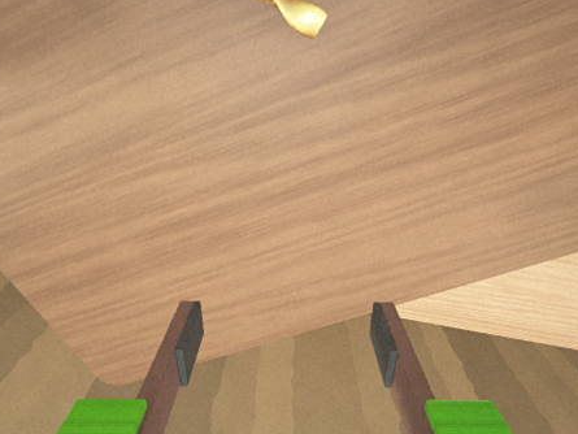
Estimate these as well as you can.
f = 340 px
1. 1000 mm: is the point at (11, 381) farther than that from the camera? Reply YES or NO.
NO.
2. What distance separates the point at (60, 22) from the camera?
Approximately 149 mm.
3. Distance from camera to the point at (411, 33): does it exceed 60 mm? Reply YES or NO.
YES.
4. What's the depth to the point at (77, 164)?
Approximately 178 mm.
